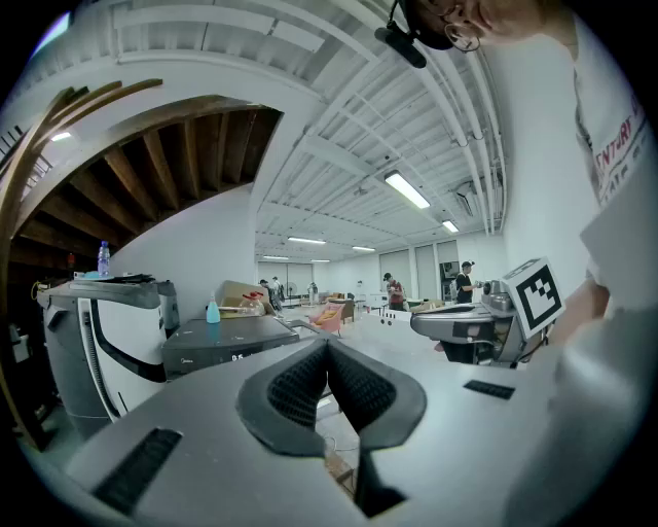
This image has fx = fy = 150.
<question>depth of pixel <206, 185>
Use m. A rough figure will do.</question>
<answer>About 1.46 m</answer>
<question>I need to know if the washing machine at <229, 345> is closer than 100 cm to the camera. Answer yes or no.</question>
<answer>Yes</answer>
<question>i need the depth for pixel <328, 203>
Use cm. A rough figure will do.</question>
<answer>About 296 cm</answer>
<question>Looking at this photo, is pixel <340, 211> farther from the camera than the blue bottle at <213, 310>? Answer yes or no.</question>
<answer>Yes</answer>
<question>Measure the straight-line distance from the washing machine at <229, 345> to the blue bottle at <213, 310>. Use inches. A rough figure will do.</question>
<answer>About 17 in</answer>
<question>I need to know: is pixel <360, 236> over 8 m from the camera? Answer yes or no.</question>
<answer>No</answer>
